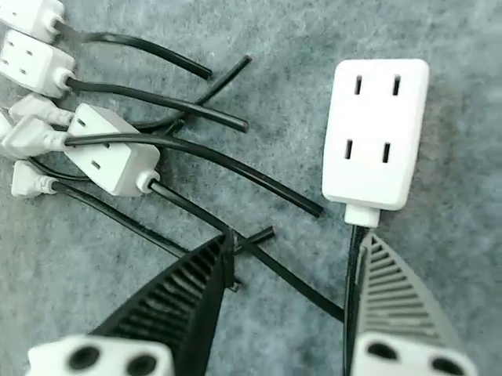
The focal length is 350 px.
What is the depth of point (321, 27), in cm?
14.6
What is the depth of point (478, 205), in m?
0.118
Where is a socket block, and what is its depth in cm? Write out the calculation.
Location: (376, 133)
Opposite edges: (360, 226), (384, 59)
Size in the image = sqrt((384 - 360)^2 + (226 - 59)^2) = 169 px
Real size: about 5.7 cm
Depth = focal length * real size / size in the image = 350 * 5.7 / 169 = 11.8 cm
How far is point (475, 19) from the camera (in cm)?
12.1
